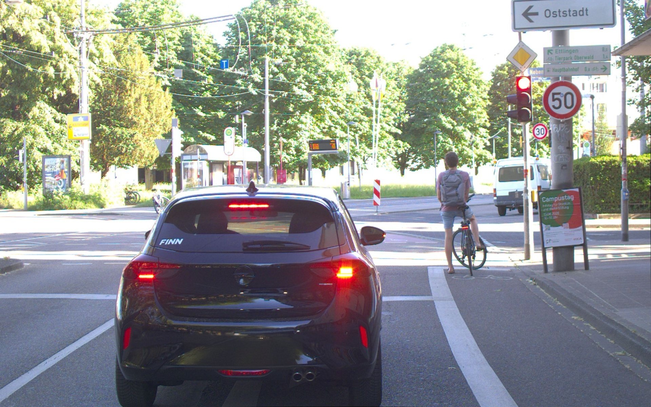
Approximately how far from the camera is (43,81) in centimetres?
5916

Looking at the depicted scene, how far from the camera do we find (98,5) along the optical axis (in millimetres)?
61128

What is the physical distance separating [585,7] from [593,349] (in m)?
8.42

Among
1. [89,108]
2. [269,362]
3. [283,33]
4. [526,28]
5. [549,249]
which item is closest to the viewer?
[269,362]

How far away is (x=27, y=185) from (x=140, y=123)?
6.82m

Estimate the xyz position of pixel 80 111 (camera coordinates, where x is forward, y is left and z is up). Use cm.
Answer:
(5586, 1168, 420)

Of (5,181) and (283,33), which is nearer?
(5,181)

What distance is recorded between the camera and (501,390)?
27.2ft

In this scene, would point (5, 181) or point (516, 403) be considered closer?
point (516, 403)

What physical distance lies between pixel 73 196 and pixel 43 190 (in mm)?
6783

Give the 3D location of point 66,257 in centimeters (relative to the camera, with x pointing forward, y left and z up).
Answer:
(2108, 466, -105)

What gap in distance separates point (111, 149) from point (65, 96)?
252 inches

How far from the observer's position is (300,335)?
6.98m

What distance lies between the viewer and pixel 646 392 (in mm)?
8276

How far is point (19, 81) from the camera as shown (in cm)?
6187

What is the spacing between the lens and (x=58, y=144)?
198ft

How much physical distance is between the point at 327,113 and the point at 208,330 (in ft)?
233

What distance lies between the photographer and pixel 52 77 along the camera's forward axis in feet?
190

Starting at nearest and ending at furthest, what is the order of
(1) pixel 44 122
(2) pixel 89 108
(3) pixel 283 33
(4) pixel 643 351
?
(4) pixel 643 351 < (2) pixel 89 108 < (1) pixel 44 122 < (3) pixel 283 33

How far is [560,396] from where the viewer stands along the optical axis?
26.9 feet

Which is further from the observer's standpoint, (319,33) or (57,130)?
(319,33)

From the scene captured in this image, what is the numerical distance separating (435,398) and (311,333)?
154 cm

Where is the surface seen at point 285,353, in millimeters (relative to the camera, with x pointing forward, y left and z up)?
(6896, 224, -909)
